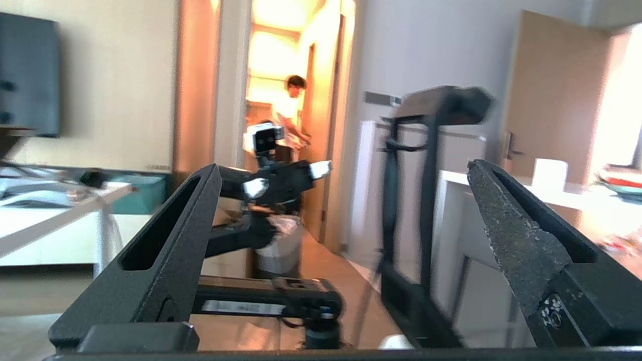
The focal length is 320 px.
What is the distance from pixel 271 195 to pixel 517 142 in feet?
10.213

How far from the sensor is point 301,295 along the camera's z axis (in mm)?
680

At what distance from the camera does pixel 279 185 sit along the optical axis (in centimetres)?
52.9

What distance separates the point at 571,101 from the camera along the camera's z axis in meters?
3.082

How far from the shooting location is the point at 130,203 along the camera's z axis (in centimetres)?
195.6

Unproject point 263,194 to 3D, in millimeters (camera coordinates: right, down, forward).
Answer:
(-95, 18, 507)

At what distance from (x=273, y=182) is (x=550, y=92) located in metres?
3.435

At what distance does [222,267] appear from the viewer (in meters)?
1.890

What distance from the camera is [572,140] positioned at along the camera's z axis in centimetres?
315.9

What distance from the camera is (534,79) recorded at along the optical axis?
291.5 cm

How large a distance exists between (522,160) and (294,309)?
3.069m

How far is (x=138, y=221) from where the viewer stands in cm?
197.9

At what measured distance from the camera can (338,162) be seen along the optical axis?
8.870ft

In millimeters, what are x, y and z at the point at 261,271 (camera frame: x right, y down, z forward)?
(-382, 546, 1978)

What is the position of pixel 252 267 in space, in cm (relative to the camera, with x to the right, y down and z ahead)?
(-43.3, 51.8, 195.6)
